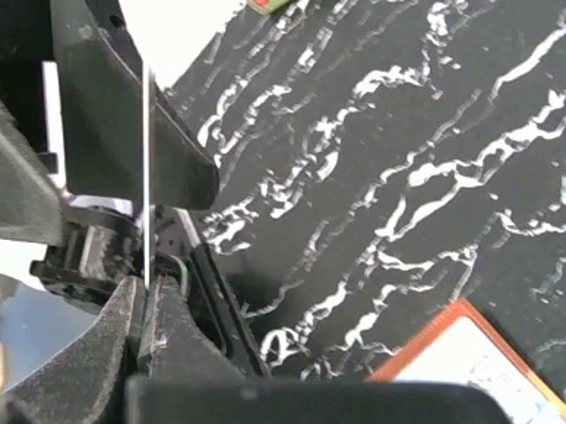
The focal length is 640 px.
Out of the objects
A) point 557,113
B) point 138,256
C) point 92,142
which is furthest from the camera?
point 138,256

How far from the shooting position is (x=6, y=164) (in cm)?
15.3

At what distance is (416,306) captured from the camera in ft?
1.435

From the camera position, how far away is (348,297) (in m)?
0.475

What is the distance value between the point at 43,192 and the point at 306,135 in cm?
43.0

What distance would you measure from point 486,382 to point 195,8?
0.556 m

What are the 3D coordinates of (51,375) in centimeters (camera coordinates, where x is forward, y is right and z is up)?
(8.2, -3.1, -2.2)

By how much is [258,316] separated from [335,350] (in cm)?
8.5

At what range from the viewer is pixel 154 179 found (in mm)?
206

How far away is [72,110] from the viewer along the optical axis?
22.7 cm

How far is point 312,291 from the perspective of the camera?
0.499 metres

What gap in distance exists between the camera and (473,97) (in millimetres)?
468

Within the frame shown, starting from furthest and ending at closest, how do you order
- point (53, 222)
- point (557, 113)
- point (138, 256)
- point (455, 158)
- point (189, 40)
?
point (189, 40), point (138, 256), point (455, 158), point (557, 113), point (53, 222)

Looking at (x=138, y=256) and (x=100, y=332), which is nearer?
(x=100, y=332)

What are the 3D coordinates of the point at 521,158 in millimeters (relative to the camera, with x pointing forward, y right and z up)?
(429, 148, 34)

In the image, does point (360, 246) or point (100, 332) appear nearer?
point (100, 332)

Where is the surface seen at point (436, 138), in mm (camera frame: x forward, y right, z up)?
(476, 107, 53)

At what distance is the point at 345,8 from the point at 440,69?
13.9cm

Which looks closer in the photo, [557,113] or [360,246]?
[557,113]

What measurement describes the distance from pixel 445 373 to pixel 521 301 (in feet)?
0.200

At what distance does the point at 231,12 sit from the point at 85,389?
69.0 cm

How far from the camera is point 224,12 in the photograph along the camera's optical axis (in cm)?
72.9

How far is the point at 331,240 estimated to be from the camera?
504 mm
